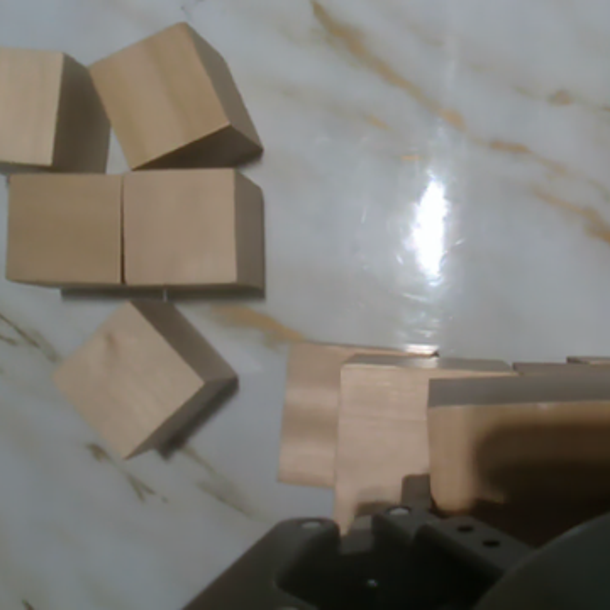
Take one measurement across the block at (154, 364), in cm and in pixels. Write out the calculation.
True size ≈ 6.3 cm
Endpoints: (91, 424), (194, 328)
Apparent size = √((194 − 91)² + (424 − 328)²) = 141 px
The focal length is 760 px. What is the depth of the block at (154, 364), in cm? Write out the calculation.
Distance from the camera = focal length × true size ÷ apparent size = 760 × 6.3 ÷ 141 = 34.0 cm
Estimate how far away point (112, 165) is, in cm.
38.1
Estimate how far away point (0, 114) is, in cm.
33.6
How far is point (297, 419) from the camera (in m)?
0.314
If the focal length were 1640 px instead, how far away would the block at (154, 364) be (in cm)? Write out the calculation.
Distance from the camera = focal length × true size ÷ apparent size = 1640 × 6.3 ÷ 141 = 73.3 cm
